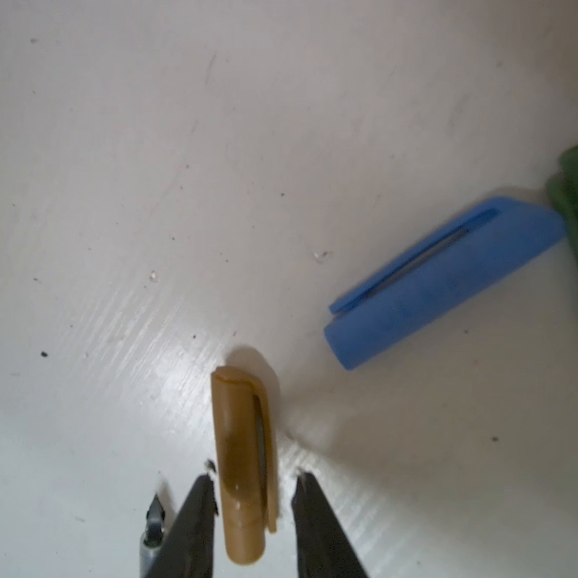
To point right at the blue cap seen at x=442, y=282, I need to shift 4.7 centimeters to the right and 5.3 centimeters up.
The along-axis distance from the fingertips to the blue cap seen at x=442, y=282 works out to 1.5 centimeters.
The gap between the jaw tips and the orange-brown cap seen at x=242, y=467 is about 1.0 centimeters.
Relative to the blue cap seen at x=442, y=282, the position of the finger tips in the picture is lower.
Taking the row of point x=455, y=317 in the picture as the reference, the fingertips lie below it.
